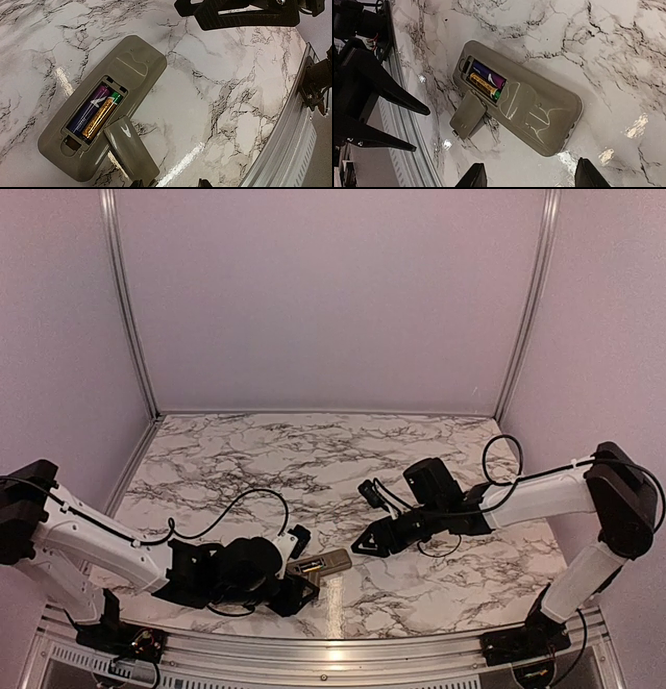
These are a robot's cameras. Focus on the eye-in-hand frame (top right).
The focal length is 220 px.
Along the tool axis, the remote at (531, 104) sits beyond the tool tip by fifty-seven millimetres.
